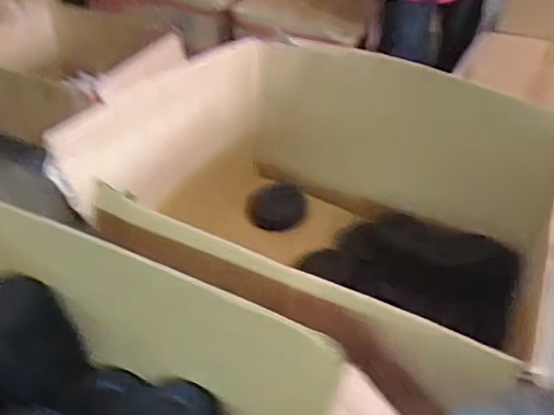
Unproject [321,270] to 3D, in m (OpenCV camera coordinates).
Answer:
(0.083, 0.117, 1.022)

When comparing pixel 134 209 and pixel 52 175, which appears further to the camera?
pixel 52 175

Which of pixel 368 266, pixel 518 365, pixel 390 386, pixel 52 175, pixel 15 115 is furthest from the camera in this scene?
pixel 15 115

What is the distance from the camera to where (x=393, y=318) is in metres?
0.600

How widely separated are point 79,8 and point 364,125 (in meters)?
1.408

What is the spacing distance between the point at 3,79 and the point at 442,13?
134.1cm

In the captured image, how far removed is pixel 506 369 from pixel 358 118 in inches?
26.18

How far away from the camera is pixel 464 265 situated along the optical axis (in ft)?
3.386

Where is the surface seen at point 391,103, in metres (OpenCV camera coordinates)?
(0.223, -0.202, 1.067)

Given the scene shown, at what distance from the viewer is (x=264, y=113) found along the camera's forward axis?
1146 millimetres

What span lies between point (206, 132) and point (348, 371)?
2.652ft

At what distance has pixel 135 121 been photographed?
119.8cm

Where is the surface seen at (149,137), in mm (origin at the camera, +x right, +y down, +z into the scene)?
(-287, -157, 1233)

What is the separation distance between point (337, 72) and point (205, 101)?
0.295 m

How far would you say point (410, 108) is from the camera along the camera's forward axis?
3.503 ft

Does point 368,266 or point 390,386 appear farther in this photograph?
point 368,266

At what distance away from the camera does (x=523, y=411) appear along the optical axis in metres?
0.256

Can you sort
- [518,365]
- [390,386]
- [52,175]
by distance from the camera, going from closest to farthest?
[518,365]
[390,386]
[52,175]

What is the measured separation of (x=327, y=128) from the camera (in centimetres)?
116.3

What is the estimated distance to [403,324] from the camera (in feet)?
1.957

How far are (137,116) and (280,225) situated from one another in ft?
1.272

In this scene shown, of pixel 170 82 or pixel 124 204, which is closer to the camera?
pixel 124 204

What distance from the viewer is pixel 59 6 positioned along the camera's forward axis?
199.2cm
